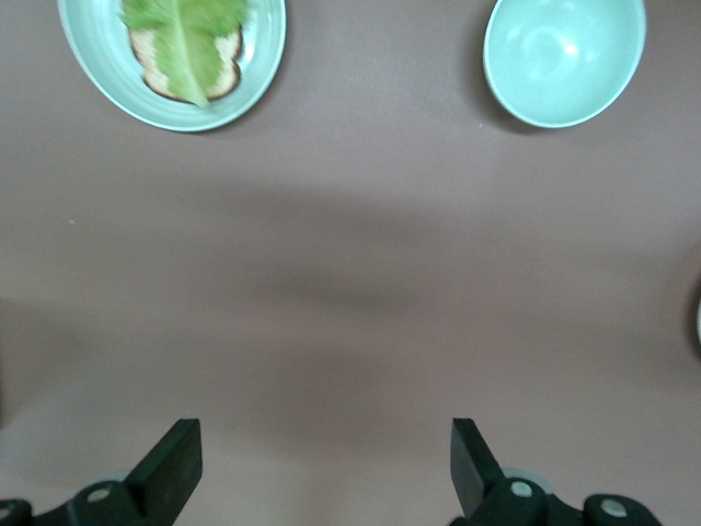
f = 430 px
In the left-right direction, the blue plate at (95, 32) is displaced from the claw by 9.0 inches left.
The scene depth at the blue plate at (95, 32) is 15.3 inches.
Looking through the wrist camera, the vertical separation between the gripper's forward line and the blue plate at (95, 32) is 10.2 inches up.
